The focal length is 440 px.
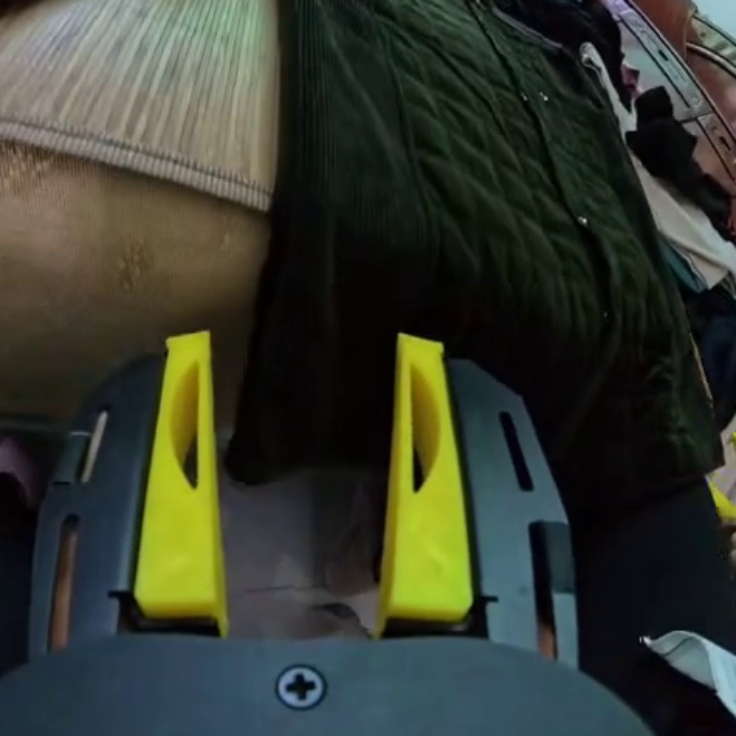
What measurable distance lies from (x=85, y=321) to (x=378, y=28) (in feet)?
1.17

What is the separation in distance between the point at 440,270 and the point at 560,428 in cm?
24.2

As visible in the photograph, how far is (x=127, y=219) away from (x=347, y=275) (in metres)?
0.12

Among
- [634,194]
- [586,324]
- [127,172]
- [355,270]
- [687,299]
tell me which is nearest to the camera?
[127,172]

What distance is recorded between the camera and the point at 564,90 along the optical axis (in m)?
0.66

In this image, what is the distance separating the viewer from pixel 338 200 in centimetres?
21.7

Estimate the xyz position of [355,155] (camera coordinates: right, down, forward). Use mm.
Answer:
(-4, -121, 232)

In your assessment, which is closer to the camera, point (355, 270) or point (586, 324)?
point (355, 270)

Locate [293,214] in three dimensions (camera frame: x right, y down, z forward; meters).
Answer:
(-0.036, -0.076, 0.205)

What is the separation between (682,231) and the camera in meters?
0.85

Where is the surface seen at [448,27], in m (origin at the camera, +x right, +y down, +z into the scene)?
(0.117, -0.422, 0.446)

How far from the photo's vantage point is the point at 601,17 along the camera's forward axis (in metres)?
1.00

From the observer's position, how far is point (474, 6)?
0.58m

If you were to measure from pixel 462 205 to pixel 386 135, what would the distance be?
0.07 meters

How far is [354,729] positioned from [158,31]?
309 mm

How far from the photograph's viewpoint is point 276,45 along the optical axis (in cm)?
25.0

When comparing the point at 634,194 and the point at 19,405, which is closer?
the point at 19,405

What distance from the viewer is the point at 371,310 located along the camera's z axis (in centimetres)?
24.9

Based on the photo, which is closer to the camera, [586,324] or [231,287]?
[231,287]

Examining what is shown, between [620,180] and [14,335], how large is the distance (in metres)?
0.79

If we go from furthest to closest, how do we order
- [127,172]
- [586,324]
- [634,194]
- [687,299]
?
[687,299] > [634,194] > [586,324] > [127,172]

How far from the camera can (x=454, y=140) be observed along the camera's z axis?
1.048ft

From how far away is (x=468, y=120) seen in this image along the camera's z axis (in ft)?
1.16
